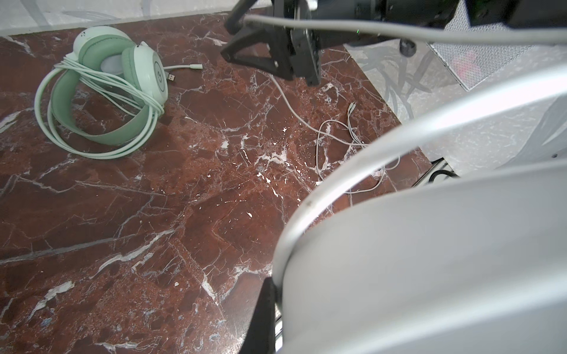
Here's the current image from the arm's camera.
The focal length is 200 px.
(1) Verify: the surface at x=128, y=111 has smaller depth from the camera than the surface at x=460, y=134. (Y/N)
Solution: Y
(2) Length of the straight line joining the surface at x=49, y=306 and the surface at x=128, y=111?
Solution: About 12.6 inches, straight-line.
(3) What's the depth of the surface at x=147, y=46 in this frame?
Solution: That's 14.4 inches.
